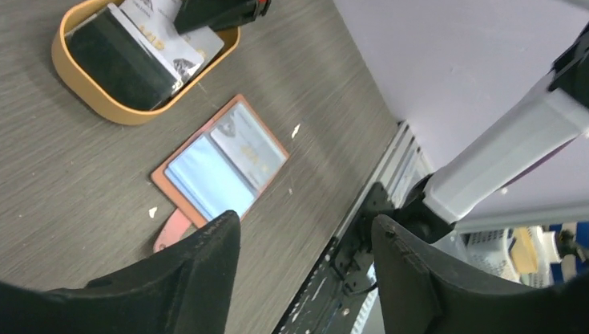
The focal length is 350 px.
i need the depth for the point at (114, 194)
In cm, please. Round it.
roughly 31 centimetres
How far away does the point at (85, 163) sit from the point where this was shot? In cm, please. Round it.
roughly 30 centimetres
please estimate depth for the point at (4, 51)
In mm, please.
roughly 279 millimetres
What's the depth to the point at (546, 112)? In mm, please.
roughly 309 millimetres
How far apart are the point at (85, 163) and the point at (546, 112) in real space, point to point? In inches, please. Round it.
roughly 16 inches
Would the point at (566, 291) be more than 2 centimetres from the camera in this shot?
yes
